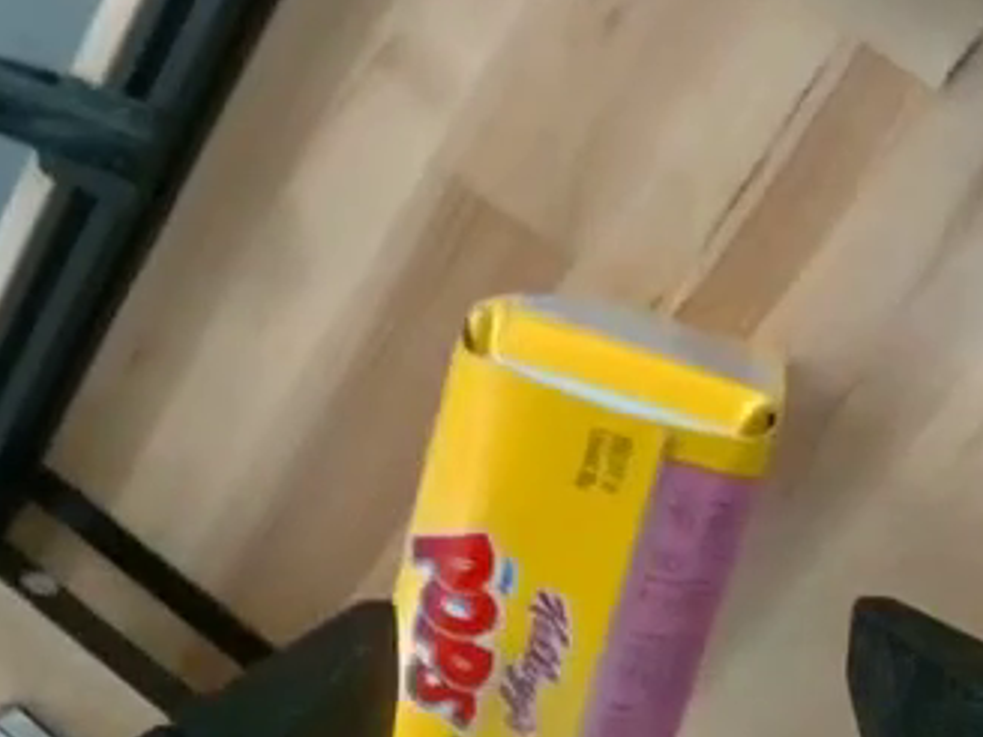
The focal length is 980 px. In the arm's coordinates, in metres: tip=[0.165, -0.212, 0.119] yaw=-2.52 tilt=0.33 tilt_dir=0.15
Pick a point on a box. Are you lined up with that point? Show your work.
Box: pixel (588, 636)
Going straight down, the gripper lands at: (636, 623)
Error right in the picture ≈ -0.005 m
Error up in the picture ≈ -0.002 m
Picture right, in the arm's axes = (cos(yaw), sin(yaw)) = (cos(-2.52), sin(-2.52)) = (-0.813, -0.582)
Picture up, in the arm's axes = (-sin(yaw), cos(yaw)) = (0.582, -0.813)
Move = error right × picture right + error up × picture up = -0.005 × (-0.813, -0.582) + (-0.002) × (0.582, -0.813) = (0.003, 0.005) m
Goal = tip + move = (0.165, -0.212) + (0.003, 0.005) = (0.168, -0.207) m
Distance to move = √(0.003² + 0.005²) = 0.006 m
Lined up (within 0.02 m)? 0.006 < 0.02, so yes
